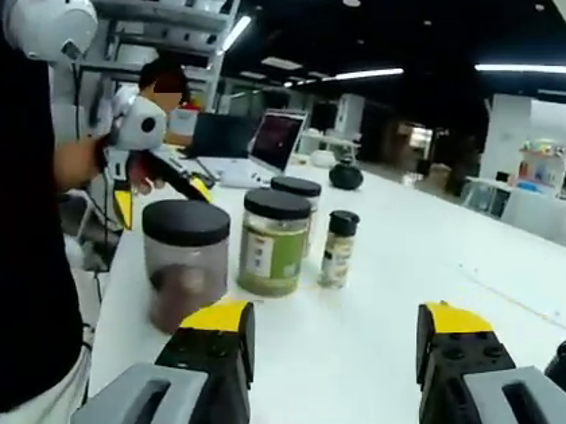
**Question:** For this image, determine the depth of pixel <489, 300>. A rough figure will do. Answer in a sentence.
**Answer:** The distance from the camera to pixel <489, 300> is 1 foot.

**Question:** For this image, determine the depth of pixel <392, 77>. A rough figure will do. Answer in a sentence.
**Answer:** The distance from the camera to pixel <392, 77> is 16 feet.

**Question:** For this image, determine the depth of pixel <212, 19>. A rough figure will do. Answer in a sentence.
**Answer:** The distance from the camera to pixel <212, 19> is 7 feet.

**Question:** For this image, determine the depth of pixel <142, 100>. A rough figure will do. Answer in a sentence.
**Answer:** The distance from the camera to pixel <142, 100> is 1 foot.

**Question:** For this image, determine the depth of pixel <558, 172>. A rough figure will do. Answer in a sentence.
**Answer:** The distance from the camera to pixel <558, 172> is 8 feet.

**Question:** For this image, determine the depth of pixel <527, 140>. A rough figure will do. Answer in a sentence.
**Answer:** The distance from the camera to pixel <527, 140> is 9 feet.

**Question:** How far does pixel <212, 19> sit from pixel <489, 300>? A rough figure will do. Answer in a sentence.
**Answer:** The estimated distance from pixel <212, 19> to pixel <489, 300> is 9 feet.

